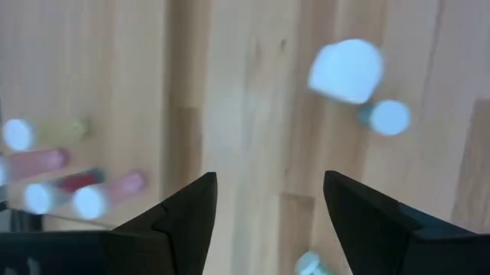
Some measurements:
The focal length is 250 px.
(1) If paint floods the photo upward from the bottom, does the white cap at <347, 68> stay clear of it longer than the small pink bottle at <96, 198>?
Solution: yes
(2) Which side of the frame, left or right, is free of the white cap at <347, 68>?
Solution: left
(3) Between the white cap at <347, 68> and the small pink bottle at <96, 198>, which would min() with key set to pixel x return, the white cap at <347, 68> or the small pink bottle at <96, 198>?
Solution: the small pink bottle
